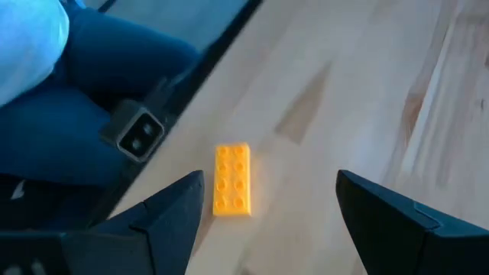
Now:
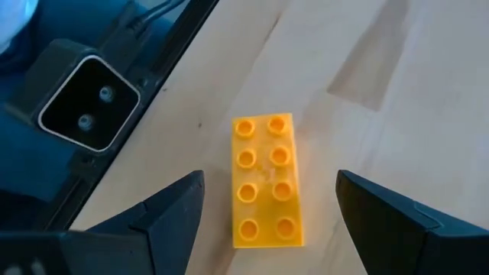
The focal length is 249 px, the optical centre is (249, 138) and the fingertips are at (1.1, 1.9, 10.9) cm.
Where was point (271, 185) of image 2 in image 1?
[233, 182]
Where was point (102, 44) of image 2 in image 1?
[147, 102]
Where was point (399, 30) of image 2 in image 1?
[317, 97]
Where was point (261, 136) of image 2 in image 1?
[231, 156]
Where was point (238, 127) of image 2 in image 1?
[219, 151]
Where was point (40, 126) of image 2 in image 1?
[117, 146]
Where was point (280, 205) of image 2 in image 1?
[237, 191]
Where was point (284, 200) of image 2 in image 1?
[239, 189]
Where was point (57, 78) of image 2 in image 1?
[128, 122]
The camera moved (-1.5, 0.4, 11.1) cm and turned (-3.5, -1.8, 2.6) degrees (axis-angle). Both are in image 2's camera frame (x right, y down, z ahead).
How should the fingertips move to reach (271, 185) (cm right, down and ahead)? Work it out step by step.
Same point in image 1: (233, 182)
Lens distortion: small
Without the rotation = (233, 182) rotated by (3.5, 1.8, -2.6) degrees = (243, 167)
Shift in x = 243 - 271 = -28 px
Pixels from centre = 243 - 249 = -6 px
Depth = (focal length * move right - pixels from centre * move ahead) / shift = (249 * (-1.5) - (-6) * 11.1) / (-28) = (-373.5 - (-66.6)) / (-28) = -306.9 / (-28) = 11.0 cm
Right of the camera = (x - centre x) * depth / focal length = (271 - 249) * 11.0 / 249 = 1.0 cm
Down from the camera = (y - centre y) * depth / focal length = (185 - 138) * 11.0 / 249 = 2.1 cm
From the fingertips = (right, down, depth) - fingertips = (1.0, 2.1, 11.0) - (1.1, 1.9, 10.9) = (-0.1, 0.2, 0.1) cm
Would closing now pinch that exact spot? yes
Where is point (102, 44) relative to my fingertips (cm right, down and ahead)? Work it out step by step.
Same point in image 1: (147, 102)
Lens distortion: small
Without the rotation = (147, 102) rotated by (3.5, 1.8, -2.6) degrees = (153, 91)
Shift in x = 153 - 102 = 51 px
Pixels from centre = 153 - 249 = -96 px
Depth = (focal length * move right - pixels from centre * move ahead) / shift = (249 * (-1.5) - (-96) * 11.1) / 51 = (-373.5 - (-1065.6)) / 51 = 692.1 / 51 = 13.6 cm
Right of the camera ≈ -8.2 cm
Down from the camera ≈ -5.2 cm
From the fingertips = (right, down, depth) - fingertips = (-8.2, -5.2, 13.6) - (1.1, 1.9, 10.9) = (-9.3, -7.1, 2.7) cm
Would closing now pinch that exact spot? no
